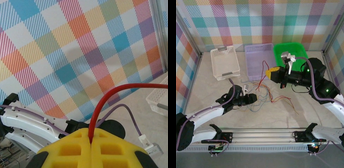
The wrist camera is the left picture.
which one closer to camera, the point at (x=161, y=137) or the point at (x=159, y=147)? The point at (x=159, y=147).
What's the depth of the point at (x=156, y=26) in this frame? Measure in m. 0.767m.
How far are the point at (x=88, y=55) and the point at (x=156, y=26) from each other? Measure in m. 0.430m.
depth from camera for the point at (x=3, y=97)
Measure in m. 0.689m.
